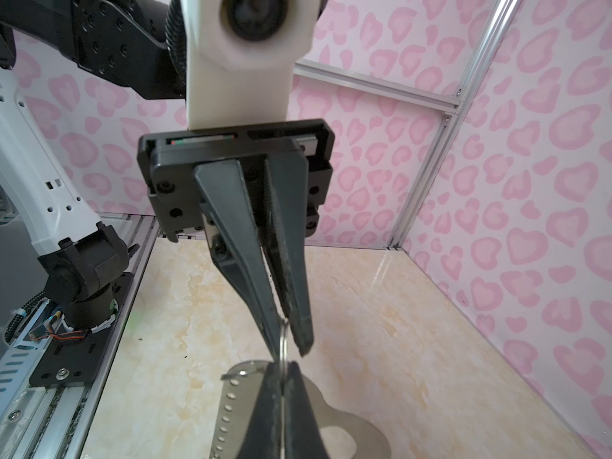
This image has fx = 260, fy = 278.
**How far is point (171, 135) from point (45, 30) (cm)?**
A string stretched from point (171, 135) to point (45, 30) would measure 18 cm.

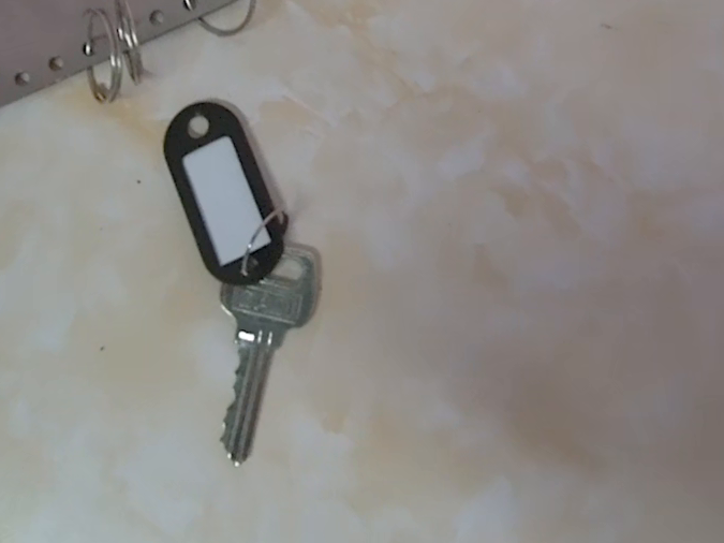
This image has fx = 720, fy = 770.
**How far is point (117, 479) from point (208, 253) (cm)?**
A string stretched from point (117, 479) to point (208, 253) would measure 6 cm.

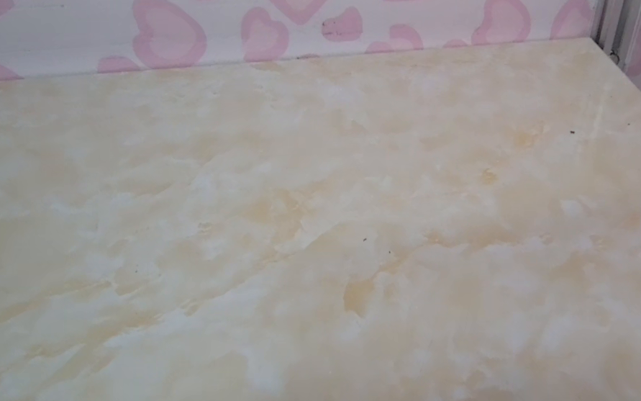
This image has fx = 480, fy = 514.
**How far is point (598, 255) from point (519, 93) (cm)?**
A string stretched from point (598, 255) to point (519, 93) would measure 16 cm.

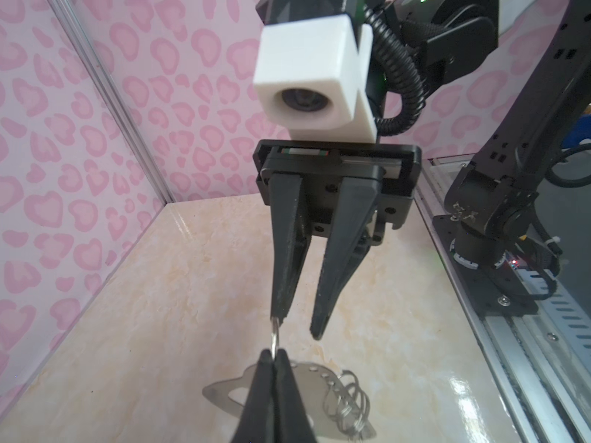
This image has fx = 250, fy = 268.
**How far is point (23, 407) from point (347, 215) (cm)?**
A string stretched from point (23, 407) to point (347, 215) would measure 60 cm.

